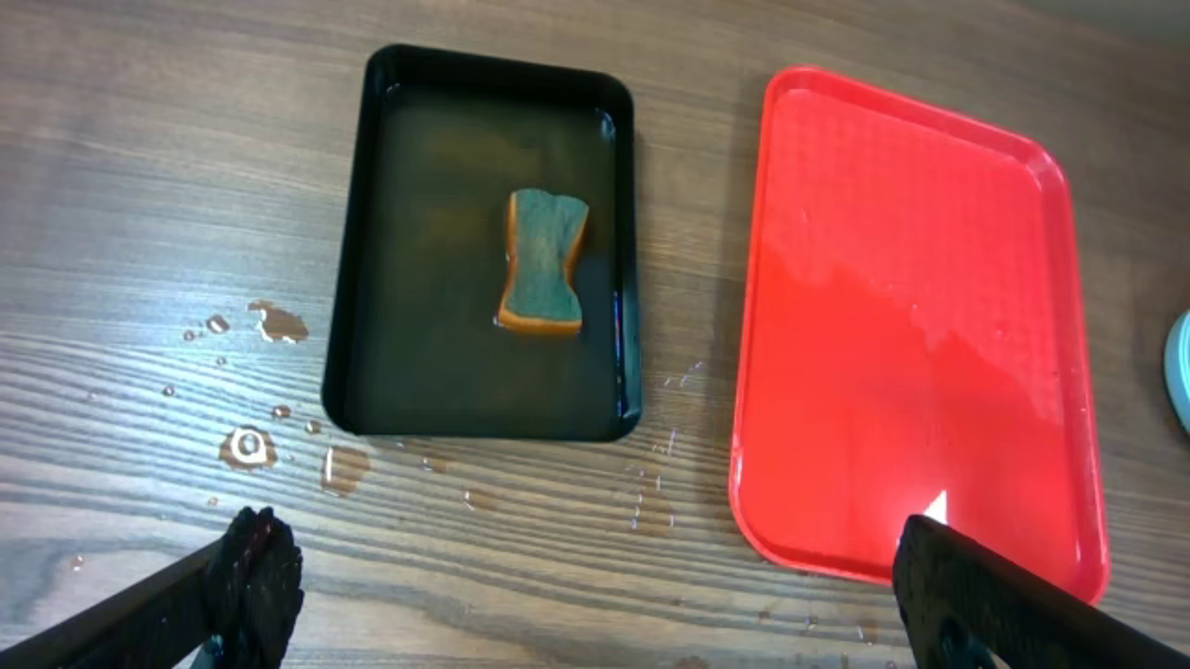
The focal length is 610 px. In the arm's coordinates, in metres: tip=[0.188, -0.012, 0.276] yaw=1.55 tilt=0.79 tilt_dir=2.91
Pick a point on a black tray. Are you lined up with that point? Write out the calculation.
Black tray: at (480, 127)
Spot straight below the gripper: (498, 534)
Offset right in the picture ≈ -0.029 m
Offset up in the picture ≈ 0.281 m
Picture right, in the arm's axes = (cos(yaw), sin(yaw)) = (cos(1.55), sin(1.55)) = (0.021, 1.000)
Picture up, in the arm's axes = (-sin(yaw), cos(yaw)) = (-1.000, 0.021)
Move = offset right × picture right + offset up × picture up = -0.029 × (0.021, 1.000) + 0.281 × (-1.000, 0.021) = (-0.282, -0.023) m
New position = tip + move = (0.188, -0.012) + (-0.282, -0.023) = (-0.094, -0.035) m
Length of the move = √((-0.282)² + (-0.023)²) = 0.283 m
Lined up (within 0.02 m)? 0.283 ≥ 0.02, so no
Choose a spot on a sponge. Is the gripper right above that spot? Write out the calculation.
Sponge: at (547, 216)
Spot straight below the gripper: (498, 534)
Offset right in the picture ≈ 0.020 m
Offset up in the picture ≈ 0.199 m
Picture right, in the arm's axes = (cos(yaw), sin(yaw)) = (cos(1.55), sin(1.55)) = (0.021, 1.000)
Picture up, in the arm's axes = (-sin(yaw), cos(yaw)) = (-1.000, 0.021)
Move = offset right × picture right + offset up × picture up = 0.020 × (0.021, 1.000) + 0.199 × (-1.000, 0.021) = (-0.199, 0.024) m
New position = tip + move = (0.188, -0.012) + (-0.199, 0.024) = (-0.011, 0.012) m
Length of the move = √((-0.199)² + 0.024²) = 0.200 m
Lined up (within 0.02 m)? 0.200 ≥ 0.02, so no
